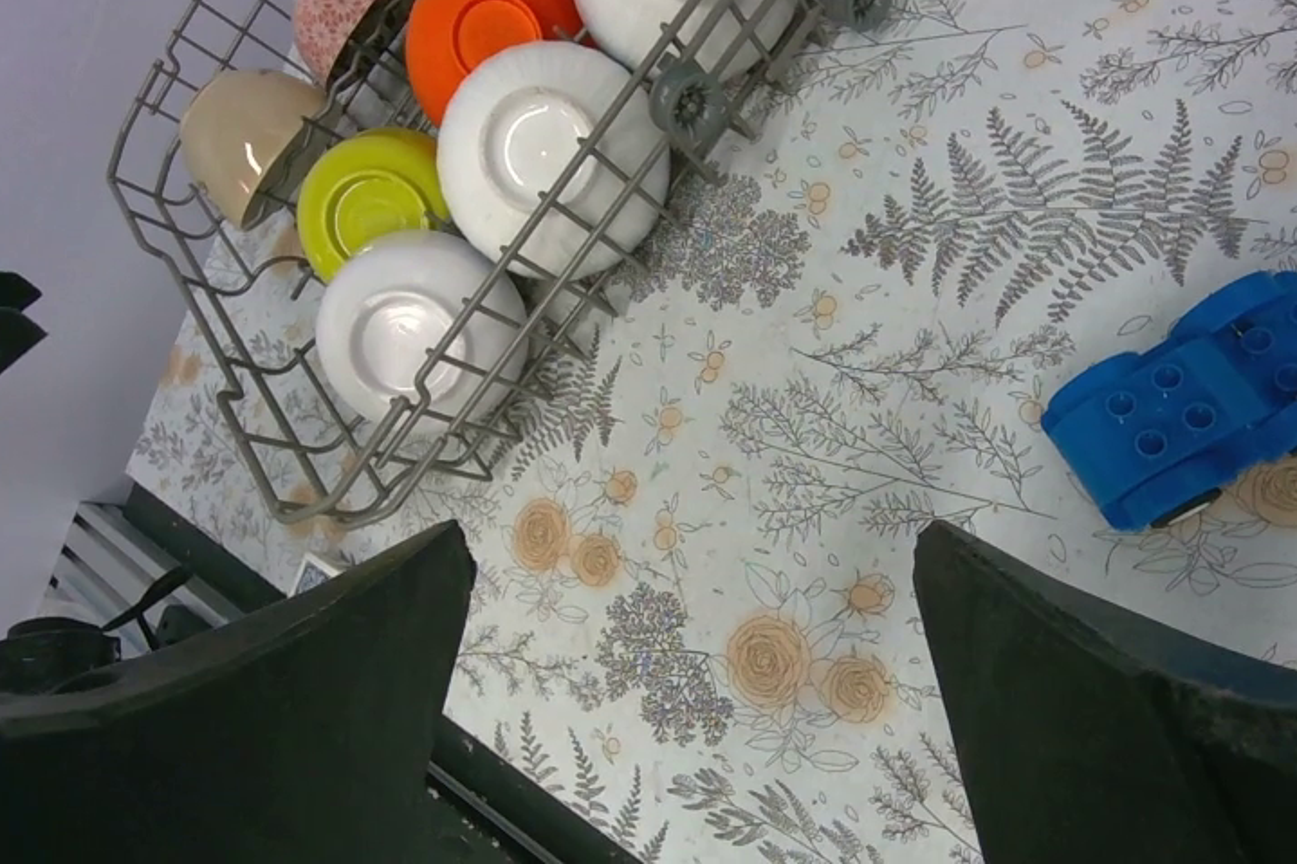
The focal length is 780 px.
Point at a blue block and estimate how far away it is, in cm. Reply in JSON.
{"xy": [1263, 377], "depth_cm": 25.5}
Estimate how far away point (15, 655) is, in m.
0.41
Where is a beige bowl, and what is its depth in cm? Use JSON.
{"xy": [255, 105], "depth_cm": 50.4}
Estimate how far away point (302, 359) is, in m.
0.56
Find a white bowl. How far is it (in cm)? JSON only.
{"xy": [536, 96], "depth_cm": 34.8}
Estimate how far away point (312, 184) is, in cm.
42.6
